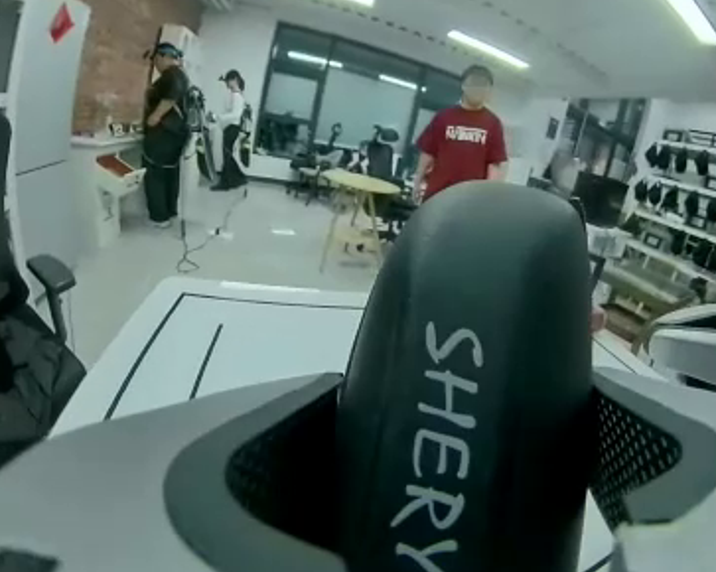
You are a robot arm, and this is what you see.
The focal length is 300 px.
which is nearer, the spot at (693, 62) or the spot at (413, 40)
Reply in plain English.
It looks like the spot at (693, 62) is nearer.
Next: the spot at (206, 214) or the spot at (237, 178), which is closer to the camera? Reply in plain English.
The spot at (206, 214) is closer to the camera.
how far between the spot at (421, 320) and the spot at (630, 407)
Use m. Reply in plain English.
Straight line: 0.07 m.
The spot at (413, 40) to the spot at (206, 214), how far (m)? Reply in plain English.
Just about 4.08 m.
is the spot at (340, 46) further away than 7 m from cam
No.
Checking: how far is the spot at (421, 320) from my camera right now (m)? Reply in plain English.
The depth is 0.08 m.
